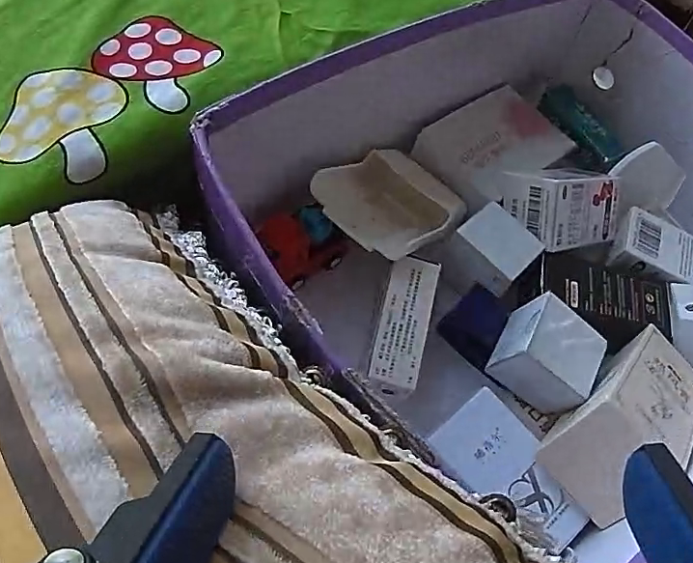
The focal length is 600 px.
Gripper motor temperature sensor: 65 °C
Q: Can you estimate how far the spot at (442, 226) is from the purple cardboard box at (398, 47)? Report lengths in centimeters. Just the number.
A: 10.0
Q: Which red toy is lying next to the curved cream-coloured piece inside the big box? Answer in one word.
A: Car
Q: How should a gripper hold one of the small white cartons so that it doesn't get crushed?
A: Gently, by two opposite sides
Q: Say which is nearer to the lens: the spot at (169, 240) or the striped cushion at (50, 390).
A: striped cushion at (50, 390)
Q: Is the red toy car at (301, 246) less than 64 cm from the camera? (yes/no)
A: yes
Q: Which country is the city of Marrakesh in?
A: Marrakesh is in Morocco.
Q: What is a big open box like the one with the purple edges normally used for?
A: It is normally used for storing or carrying things.
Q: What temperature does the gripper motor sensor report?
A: The gripper motor sensor reports 65 °C.
